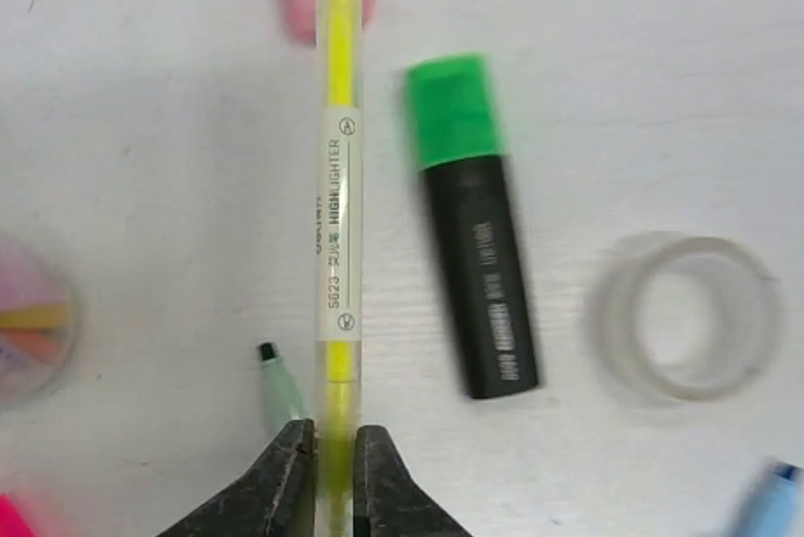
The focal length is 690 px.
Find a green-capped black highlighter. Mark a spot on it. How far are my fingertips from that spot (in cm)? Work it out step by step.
Where the fingertips would meet: pixel (337, 440), depth ≈ 14.9 cm
Green-capped black highlighter: pixel (476, 219), depth ≈ 20.8 cm
Forward = object depth - fingertip depth = 20.8 - 14.9 = 5.9 cm
Right of the fingertips ≈ 4.0 cm
Down from the fingertips ≈ -6.0 cm
Total distance = √(forward² + right² + down²) = √(5.9² + 4.0² + (-6.0)²) = 9.3 cm
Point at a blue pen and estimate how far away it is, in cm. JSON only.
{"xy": [761, 508], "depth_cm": 21.9}
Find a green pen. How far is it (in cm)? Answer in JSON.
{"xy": [280, 385], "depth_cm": 21.0}
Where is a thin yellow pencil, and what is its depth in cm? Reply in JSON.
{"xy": [336, 167], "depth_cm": 13.4}
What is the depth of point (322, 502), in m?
0.137
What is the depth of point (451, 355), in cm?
22.1
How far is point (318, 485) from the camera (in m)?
0.138
